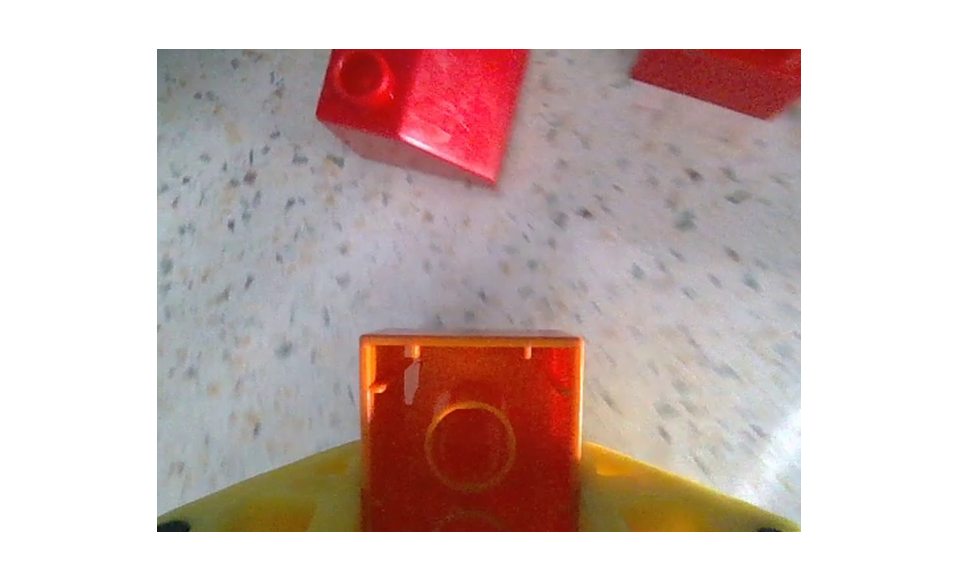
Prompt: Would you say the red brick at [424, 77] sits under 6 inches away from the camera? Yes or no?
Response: yes

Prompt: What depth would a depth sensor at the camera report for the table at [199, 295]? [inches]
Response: roughly 4.6 inches

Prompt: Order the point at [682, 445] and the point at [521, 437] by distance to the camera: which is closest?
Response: the point at [521, 437]

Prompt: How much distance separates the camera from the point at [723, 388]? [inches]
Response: roughly 4.4 inches

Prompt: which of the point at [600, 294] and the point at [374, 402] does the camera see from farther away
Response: the point at [600, 294]

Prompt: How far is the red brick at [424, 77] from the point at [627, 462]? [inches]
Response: roughly 2.8 inches

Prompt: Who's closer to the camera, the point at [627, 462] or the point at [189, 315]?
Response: the point at [627, 462]

